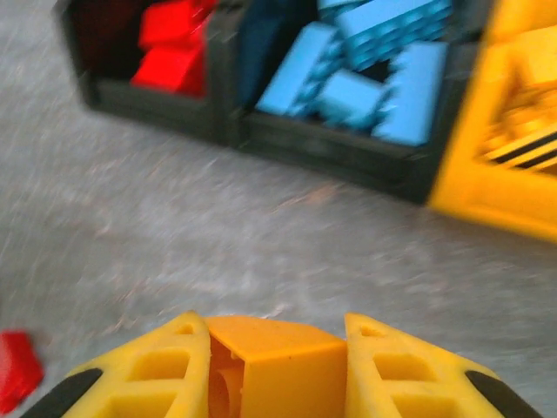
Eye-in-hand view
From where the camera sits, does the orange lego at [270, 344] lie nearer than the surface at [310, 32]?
yes

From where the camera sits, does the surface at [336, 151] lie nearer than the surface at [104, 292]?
yes

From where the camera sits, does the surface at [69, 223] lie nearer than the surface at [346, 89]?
no

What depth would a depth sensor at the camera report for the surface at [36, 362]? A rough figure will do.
It's roughly 22 centimetres from the lens.

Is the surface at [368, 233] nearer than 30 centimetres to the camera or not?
yes

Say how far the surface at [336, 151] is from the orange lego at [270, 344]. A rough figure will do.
They're about 12 centimetres apart.

